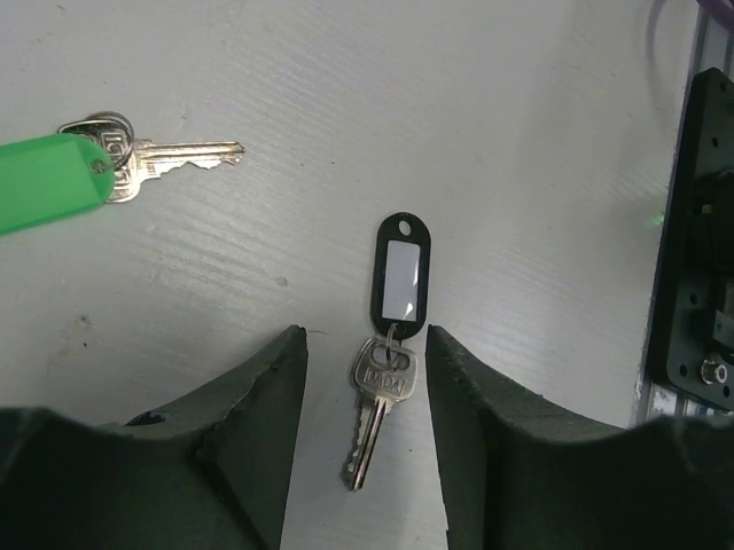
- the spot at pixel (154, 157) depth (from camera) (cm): 13.8
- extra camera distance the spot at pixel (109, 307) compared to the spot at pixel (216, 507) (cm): 6.5
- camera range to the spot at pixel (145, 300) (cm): 13.5
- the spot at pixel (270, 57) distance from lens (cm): 15.7
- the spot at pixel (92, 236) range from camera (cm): 13.0
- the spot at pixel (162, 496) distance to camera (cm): 5.4
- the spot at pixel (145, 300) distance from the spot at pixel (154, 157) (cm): 4.4
